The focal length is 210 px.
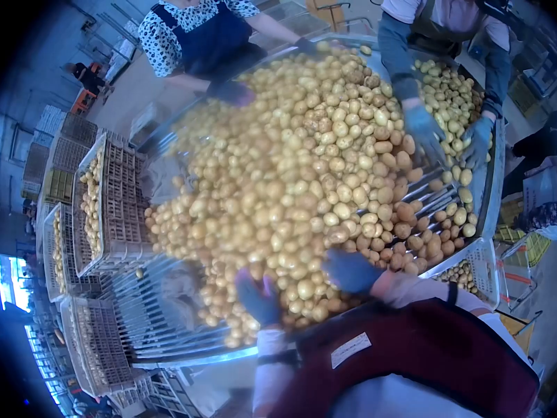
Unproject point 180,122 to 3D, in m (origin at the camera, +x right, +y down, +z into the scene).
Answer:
(-0.425, -0.370, 0.796)

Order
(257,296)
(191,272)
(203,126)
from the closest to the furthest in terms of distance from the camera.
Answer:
(257,296) < (191,272) < (203,126)

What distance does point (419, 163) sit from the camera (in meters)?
0.518

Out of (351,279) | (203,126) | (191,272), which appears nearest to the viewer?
(351,279)

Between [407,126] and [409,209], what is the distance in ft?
0.805

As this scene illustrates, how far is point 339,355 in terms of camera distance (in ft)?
0.808

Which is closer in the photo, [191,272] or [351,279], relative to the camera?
[351,279]

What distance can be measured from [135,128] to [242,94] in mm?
1350

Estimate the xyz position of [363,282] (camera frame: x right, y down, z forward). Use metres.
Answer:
(0.180, 0.159, 0.414)

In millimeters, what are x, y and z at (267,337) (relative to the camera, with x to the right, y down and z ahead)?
(-32, 299, 433)

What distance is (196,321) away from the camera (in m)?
0.611

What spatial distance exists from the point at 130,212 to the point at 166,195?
0.559 ft

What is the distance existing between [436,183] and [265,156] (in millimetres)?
500

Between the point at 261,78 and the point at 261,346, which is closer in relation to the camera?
the point at 261,346

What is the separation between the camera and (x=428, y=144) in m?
0.477

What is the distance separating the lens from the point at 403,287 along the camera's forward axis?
330mm

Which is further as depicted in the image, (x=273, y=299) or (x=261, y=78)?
(x=261, y=78)

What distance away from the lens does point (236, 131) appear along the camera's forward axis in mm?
672

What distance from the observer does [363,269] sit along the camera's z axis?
16.53 inches

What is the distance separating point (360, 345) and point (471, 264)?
3.047 feet

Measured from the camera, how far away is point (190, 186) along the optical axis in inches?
25.66

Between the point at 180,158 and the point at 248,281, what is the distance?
0.503 metres

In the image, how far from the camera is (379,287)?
36.0 cm
